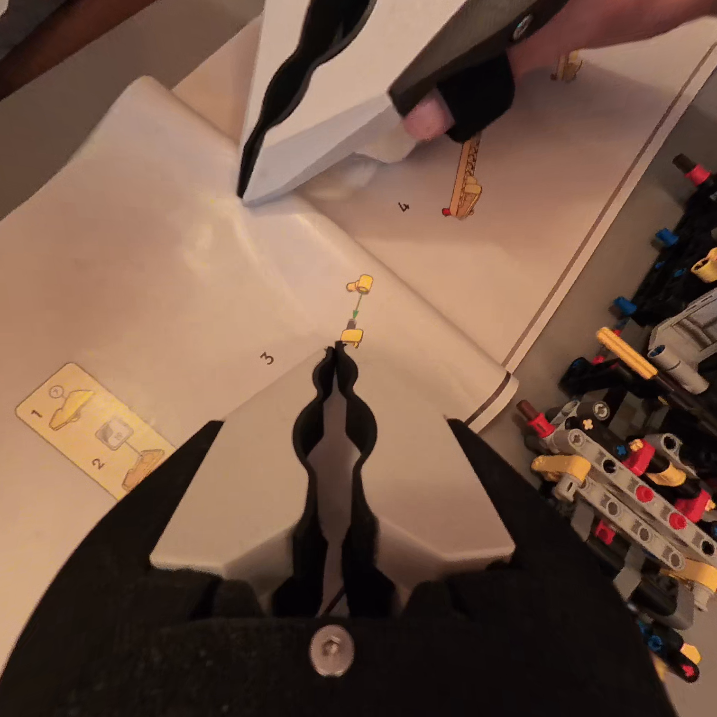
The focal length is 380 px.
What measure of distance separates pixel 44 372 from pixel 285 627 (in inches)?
5.14

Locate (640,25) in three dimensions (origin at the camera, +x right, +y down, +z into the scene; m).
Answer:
(0.092, -0.109, 0.139)

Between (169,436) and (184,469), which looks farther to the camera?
(169,436)

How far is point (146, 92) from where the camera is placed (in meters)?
0.152

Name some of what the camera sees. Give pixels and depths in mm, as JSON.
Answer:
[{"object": "open instruction booklet", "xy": [161, 284], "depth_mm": 143}, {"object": "half-built lego model", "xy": [674, 446], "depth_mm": 151}]

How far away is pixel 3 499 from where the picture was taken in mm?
118

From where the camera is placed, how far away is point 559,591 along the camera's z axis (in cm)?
5.9

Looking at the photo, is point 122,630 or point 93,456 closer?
point 122,630

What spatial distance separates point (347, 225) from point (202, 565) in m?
0.143

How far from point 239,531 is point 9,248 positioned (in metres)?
0.140

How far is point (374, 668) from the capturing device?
4.6 cm

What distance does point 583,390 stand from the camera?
16.5 cm

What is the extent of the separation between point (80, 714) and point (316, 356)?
0.096 m

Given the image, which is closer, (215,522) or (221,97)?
(215,522)

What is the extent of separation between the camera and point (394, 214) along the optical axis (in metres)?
0.174

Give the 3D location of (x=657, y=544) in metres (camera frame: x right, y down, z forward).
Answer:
(0.115, 0.073, 0.149)

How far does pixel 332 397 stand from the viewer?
0.144 metres

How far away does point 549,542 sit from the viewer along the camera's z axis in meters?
0.067
